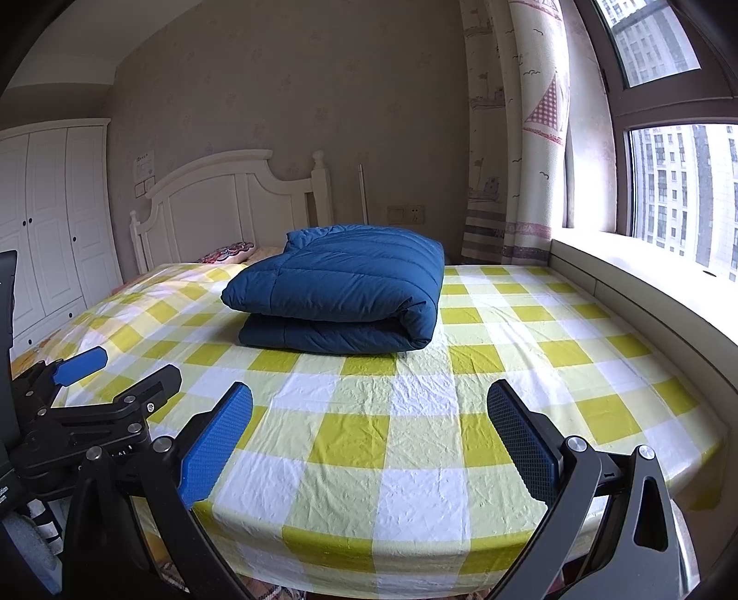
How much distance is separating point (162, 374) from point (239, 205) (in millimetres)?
1475

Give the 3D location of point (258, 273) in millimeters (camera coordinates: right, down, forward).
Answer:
(-136, -38, 322)

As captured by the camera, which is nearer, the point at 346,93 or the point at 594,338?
the point at 594,338

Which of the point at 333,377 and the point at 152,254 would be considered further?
the point at 152,254

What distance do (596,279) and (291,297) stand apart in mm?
527

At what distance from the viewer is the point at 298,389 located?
0.264 metres

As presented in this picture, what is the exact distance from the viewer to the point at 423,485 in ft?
0.519

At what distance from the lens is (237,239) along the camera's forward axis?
1406mm

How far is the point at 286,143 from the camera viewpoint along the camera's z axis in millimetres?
1234

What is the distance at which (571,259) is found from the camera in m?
0.507

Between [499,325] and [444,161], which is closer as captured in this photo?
[499,325]

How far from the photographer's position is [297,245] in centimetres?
42.8

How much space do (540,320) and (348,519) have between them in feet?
1.122

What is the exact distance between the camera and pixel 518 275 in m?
0.536

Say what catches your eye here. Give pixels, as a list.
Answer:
- window ledge (646, 277)
- white wardrobe (51, 222)

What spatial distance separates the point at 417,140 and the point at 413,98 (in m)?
0.223

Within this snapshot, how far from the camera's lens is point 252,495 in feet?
0.495

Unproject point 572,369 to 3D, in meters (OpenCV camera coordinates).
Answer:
(0.209, 0.067, 0.238)
